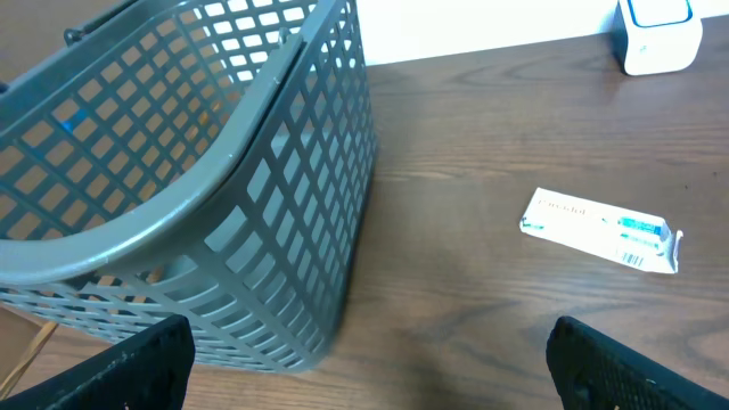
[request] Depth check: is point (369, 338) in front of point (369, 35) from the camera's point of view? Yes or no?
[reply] yes
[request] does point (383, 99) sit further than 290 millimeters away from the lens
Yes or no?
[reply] yes
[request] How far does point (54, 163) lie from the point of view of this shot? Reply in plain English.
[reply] Estimated at 341 millimeters.
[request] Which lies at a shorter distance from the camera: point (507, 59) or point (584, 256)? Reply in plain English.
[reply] Point (584, 256) is nearer.
